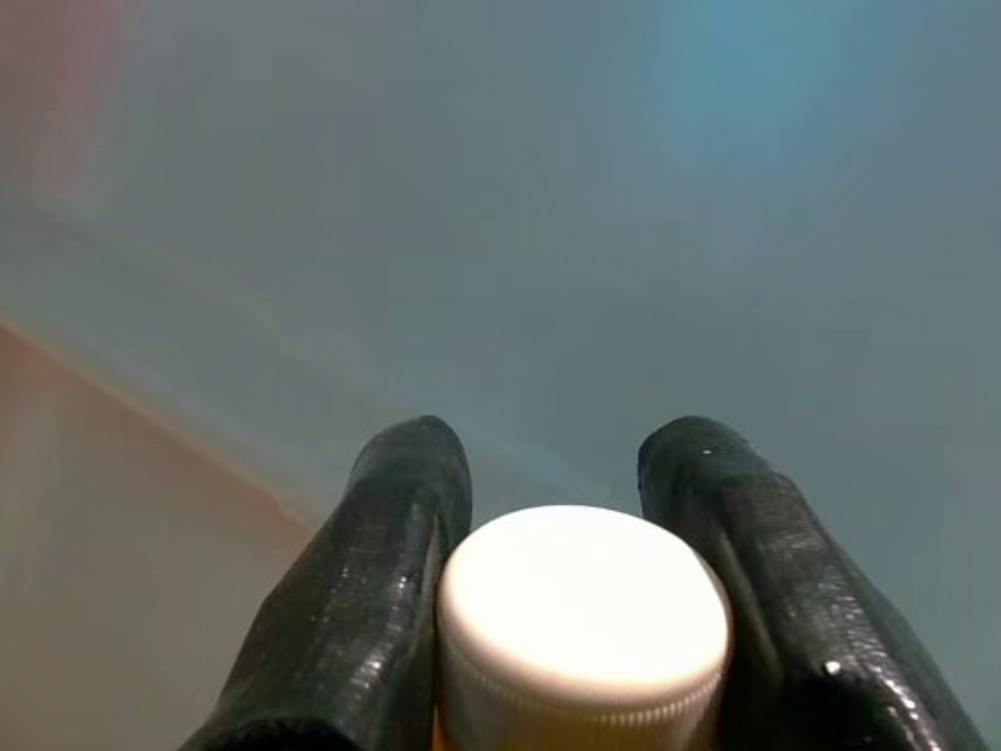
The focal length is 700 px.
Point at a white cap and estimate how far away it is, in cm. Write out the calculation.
Pixel: (581, 632)
Edges: (440, 666), (725, 672)
Span in the image = √((725 − 440)² + (672 − 666)²) = 285 px
Physical span ≈ 2.6 cm
Distance from the camera = focal length × physical span ÷ span in the image = 700 × 2.6 ÷ 285 = 6.4 cm
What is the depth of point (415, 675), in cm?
6.0
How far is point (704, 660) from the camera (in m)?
0.06
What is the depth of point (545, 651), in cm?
6.0
